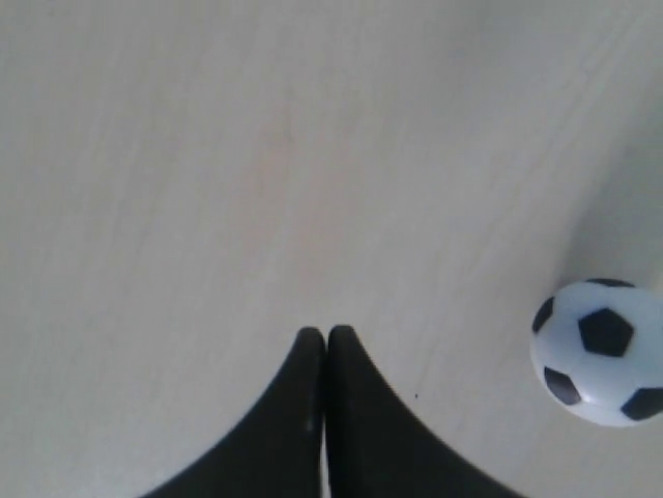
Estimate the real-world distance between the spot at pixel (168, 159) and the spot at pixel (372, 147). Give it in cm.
Roughly 5.4 centimetres.
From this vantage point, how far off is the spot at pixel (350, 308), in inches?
It's about 5.8 inches away.
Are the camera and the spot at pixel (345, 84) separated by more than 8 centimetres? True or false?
True
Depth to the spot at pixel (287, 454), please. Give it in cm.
6.8 centimetres from the camera.
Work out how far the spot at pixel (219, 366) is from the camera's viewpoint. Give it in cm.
Approximately 15.3 centimetres.
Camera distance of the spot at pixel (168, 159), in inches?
About 5.4 inches from the camera.
